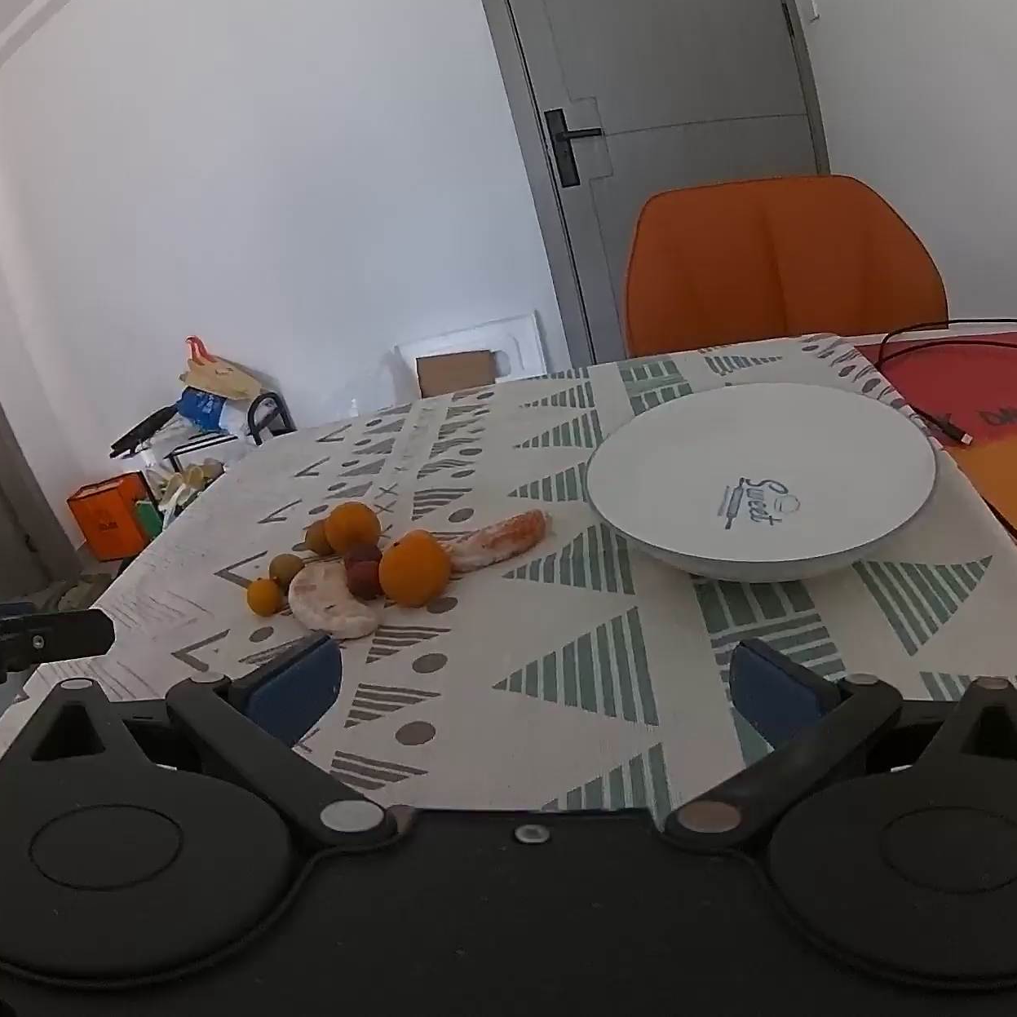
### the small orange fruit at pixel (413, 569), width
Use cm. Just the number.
4.3

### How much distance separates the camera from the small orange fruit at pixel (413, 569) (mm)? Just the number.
340

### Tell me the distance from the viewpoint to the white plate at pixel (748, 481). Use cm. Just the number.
37.0

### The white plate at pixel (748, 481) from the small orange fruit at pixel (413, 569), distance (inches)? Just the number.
8.4

